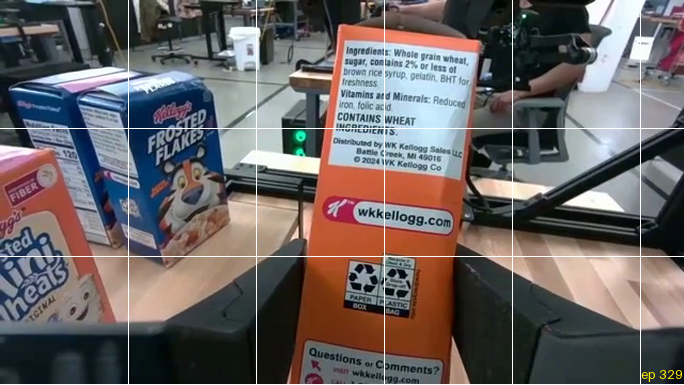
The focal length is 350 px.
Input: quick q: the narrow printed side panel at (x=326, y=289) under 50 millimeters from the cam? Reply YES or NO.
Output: NO
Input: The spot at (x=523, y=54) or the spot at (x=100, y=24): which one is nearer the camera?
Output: The nearer one is the spot at (x=523, y=54).
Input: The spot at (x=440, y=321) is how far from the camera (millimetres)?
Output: I'd estimate 88 millimeters.
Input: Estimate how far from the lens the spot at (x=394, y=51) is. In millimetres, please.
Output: I'd estimate 92 millimeters.
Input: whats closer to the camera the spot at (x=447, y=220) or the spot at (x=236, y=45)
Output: The spot at (x=447, y=220) is in front.
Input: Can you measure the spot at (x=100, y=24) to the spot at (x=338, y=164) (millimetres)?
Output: Approximately 4891 millimeters.
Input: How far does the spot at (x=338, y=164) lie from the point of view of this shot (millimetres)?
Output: 92 millimeters from the camera.
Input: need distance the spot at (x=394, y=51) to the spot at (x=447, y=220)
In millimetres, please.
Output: It's about 47 millimeters.
